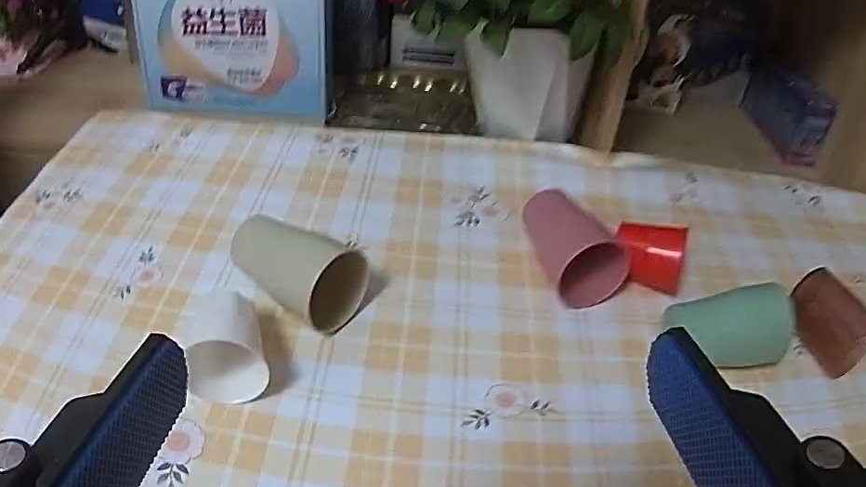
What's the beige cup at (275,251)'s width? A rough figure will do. 6 centimetres
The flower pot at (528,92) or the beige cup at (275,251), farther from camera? the flower pot
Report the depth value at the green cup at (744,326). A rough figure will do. 39 centimetres
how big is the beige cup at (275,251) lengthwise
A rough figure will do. 12 centimetres
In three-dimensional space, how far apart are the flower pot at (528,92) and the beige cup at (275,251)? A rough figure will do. 35 centimetres
